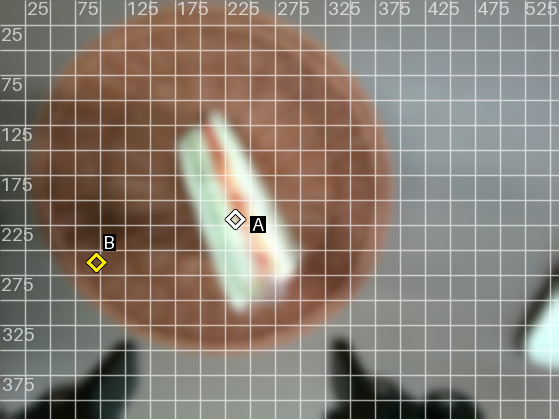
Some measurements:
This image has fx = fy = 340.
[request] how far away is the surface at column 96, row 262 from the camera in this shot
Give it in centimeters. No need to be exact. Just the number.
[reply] 31
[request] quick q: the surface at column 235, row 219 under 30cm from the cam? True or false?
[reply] true
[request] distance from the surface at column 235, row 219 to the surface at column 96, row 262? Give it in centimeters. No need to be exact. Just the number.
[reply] 16
